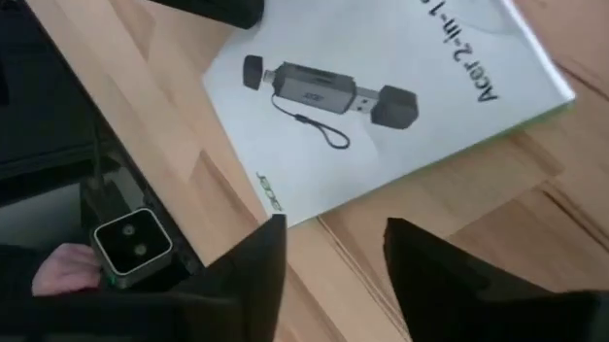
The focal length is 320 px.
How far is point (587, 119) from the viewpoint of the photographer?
8.1cm

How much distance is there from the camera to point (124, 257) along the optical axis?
0.230 metres

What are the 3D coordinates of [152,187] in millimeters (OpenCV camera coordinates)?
(-130, 14, 269)

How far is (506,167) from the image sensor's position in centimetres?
9.6

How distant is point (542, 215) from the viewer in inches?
3.69

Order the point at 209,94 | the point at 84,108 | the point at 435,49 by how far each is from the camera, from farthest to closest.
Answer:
1. the point at 84,108
2. the point at 209,94
3. the point at 435,49

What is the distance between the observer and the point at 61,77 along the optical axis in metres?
0.339

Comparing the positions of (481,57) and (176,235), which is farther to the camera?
(176,235)

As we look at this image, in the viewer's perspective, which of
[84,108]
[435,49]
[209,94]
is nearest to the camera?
[435,49]

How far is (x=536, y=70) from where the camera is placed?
0.083 metres

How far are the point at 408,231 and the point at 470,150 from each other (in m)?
0.037

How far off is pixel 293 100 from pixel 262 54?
0.088ft

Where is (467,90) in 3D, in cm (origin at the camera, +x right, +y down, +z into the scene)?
(4.9, -2.4, 9.4)

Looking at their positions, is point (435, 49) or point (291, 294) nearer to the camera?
point (435, 49)

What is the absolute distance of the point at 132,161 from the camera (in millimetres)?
280

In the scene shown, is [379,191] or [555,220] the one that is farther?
[379,191]

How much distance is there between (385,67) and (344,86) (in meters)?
0.017

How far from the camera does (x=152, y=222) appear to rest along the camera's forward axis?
25.1cm

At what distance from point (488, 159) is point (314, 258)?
99mm

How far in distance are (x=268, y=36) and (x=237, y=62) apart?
2.5 cm

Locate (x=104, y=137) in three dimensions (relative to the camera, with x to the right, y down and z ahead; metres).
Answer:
(-0.190, -0.032, 0.299)

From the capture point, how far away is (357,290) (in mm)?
153

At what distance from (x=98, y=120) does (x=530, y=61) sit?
1.114 feet
